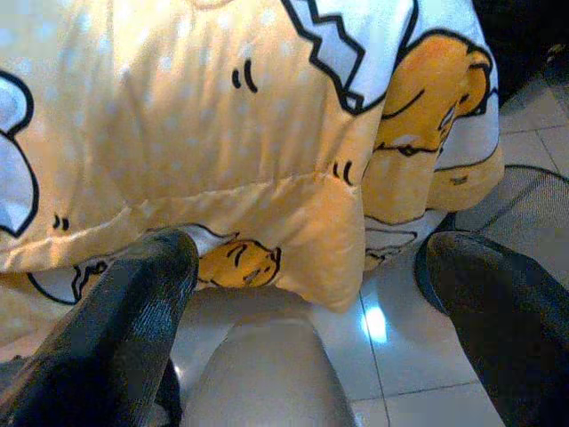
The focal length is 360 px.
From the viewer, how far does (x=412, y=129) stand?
341mm

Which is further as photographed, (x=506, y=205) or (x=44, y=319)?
(x=506, y=205)

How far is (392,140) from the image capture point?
34.9 cm

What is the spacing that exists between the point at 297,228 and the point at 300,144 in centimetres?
12.5

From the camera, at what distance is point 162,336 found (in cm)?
7.8

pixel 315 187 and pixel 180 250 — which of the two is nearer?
pixel 180 250

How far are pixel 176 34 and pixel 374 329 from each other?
629mm

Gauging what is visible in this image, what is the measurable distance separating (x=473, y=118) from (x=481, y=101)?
0.068ft

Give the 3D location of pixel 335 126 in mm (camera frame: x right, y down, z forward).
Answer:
(44, -67, 297)

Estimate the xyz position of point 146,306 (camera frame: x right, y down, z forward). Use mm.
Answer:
(-26, 18, 68)

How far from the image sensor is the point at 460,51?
0.290 m

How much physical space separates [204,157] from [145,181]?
5.7 cm

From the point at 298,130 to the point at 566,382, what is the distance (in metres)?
0.257

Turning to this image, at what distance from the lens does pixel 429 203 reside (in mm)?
492

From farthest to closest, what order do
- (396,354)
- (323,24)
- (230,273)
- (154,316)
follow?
(396,354) > (230,273) > (323,24) > (154,316)

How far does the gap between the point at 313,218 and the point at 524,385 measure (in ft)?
1.041

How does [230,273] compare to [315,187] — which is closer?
[315,187]

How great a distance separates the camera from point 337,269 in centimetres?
42.9

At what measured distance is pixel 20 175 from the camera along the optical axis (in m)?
0.284

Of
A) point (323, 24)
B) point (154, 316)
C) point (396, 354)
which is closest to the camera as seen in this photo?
point (154, 316)

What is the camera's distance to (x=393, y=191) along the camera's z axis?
16.45 inches

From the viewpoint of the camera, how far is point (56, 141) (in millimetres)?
267

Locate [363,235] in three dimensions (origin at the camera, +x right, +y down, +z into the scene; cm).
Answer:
(8.7, 2.9, 38.7)
